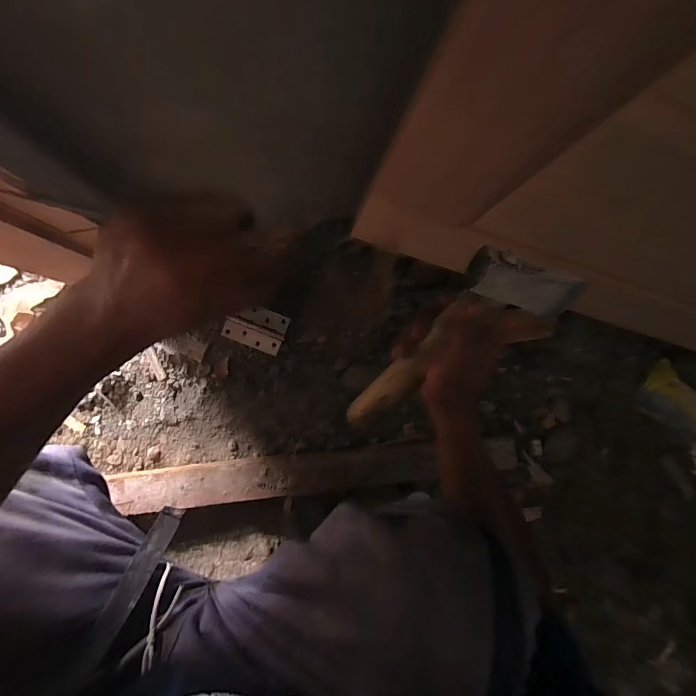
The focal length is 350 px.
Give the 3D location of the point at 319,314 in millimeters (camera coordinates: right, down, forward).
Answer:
(-49, -62, 611)

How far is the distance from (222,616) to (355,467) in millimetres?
267

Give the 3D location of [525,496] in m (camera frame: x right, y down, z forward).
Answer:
(0.317, 0.261, 0.634)

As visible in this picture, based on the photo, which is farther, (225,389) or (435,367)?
(225,389)

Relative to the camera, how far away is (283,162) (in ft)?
1.639

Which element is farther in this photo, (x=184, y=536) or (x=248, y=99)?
(x=184, y=536)

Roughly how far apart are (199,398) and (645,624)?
89.0 cm

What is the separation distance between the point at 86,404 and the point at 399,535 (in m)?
0.584

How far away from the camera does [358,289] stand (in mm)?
617

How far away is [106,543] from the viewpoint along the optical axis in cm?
33.1

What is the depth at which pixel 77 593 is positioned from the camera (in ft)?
1.007

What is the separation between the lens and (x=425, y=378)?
1.069 ft

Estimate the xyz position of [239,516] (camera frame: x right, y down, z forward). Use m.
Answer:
(-0.180, 0.279, 0.594)

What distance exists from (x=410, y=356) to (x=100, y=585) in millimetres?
344

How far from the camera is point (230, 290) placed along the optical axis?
571 mm

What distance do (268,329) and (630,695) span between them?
3.034ft

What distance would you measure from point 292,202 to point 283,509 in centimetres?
50.5

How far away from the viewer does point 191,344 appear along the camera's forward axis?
1.873 feet

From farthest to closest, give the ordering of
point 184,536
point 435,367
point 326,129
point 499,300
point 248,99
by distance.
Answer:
point 184,536, point 326,129, point 248,99, point 435,367, point 499,300

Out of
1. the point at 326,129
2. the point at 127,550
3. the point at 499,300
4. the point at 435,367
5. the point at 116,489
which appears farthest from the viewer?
the point at 116,489

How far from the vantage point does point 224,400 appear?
0.599 m

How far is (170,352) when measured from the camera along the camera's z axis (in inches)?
22.77

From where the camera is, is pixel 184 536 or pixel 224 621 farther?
pixel 184 536
